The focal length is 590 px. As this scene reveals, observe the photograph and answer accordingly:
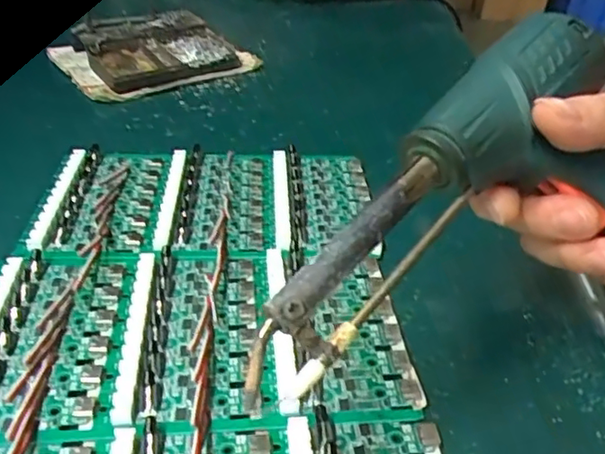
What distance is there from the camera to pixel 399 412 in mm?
232

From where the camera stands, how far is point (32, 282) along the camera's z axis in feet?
0.92

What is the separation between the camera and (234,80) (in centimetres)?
49.3

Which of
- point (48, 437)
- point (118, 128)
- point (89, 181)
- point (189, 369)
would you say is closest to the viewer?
point (48, 437)

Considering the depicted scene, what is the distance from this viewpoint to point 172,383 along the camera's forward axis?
23.7 centimetres

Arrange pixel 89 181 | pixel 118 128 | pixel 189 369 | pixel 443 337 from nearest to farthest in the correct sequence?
pixel 189 369 < pixel 443 337 < pixel 89 181 < pixel 118 128

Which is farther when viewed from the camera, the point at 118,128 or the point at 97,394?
the point at 118,128

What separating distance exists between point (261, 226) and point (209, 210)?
3.4 cm

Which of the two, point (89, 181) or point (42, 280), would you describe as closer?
point (42, 280)

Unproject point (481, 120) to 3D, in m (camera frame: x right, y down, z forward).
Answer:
(0.065, -0.039, 0.215)

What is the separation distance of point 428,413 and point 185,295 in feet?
0.40

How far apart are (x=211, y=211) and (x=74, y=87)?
0.681 feet

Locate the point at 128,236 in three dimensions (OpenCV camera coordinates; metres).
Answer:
(-0.092, 0.005, 0.312)

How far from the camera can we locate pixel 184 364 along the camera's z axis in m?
0.25

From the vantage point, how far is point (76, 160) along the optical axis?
0.37m

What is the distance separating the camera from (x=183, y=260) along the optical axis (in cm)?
29.7

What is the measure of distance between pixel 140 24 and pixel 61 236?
0.28 metres

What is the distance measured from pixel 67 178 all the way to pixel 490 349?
0.854ft

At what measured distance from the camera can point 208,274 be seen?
291 millimetres

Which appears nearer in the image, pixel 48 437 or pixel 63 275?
pixel 48 437

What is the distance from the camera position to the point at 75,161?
0.37m

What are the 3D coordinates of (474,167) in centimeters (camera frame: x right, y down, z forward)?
(6.4, -2.2, 22.1)
